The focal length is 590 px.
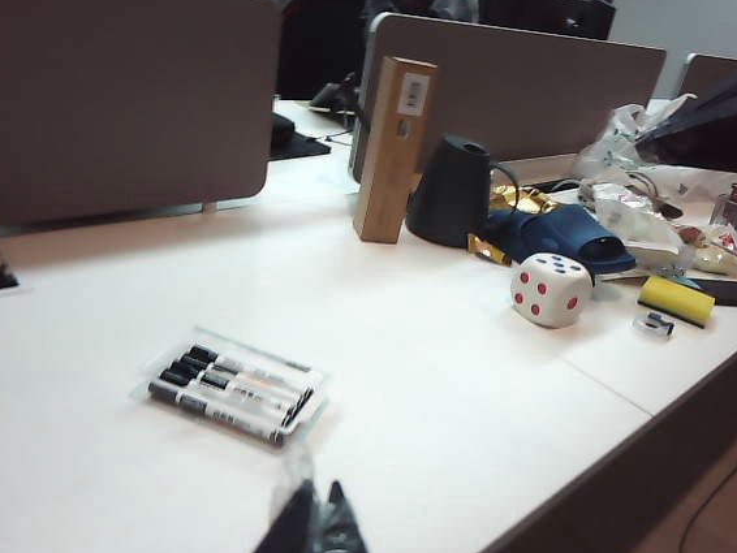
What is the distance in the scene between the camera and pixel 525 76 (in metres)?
1.323

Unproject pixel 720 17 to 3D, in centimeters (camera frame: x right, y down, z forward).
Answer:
(191.2, -140.8, 317.7)

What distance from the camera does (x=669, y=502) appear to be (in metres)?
1.427

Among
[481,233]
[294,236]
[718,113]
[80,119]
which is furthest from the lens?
[481,233]

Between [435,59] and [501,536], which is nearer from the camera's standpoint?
[501,536]

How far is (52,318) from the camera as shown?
2.165 ft

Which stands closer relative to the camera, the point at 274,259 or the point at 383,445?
the point at 383,445

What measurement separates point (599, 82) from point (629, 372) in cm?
105.4

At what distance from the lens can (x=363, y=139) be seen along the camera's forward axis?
3.666ft

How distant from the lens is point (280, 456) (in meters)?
0.536

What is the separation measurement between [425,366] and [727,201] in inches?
39.51

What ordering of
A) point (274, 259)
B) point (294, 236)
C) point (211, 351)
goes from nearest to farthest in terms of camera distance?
point (211, 351) < point (274, 259) < point (294, 236)

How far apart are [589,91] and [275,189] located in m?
0.915

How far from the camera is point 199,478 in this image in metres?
0.500

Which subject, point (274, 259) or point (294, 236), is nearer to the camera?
point (274, 259)

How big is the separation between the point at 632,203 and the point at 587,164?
409 millimetres

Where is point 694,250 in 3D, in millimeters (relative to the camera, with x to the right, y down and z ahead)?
(599, -48, 1084)

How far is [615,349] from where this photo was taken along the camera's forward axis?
0.804 meters

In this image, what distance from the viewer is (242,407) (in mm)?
561

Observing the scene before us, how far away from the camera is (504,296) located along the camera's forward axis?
890mm

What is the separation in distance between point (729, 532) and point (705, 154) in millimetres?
1474

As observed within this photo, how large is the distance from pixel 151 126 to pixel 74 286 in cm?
25.4

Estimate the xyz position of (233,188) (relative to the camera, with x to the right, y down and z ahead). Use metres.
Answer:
(-0.222, -0.146, 0.977)
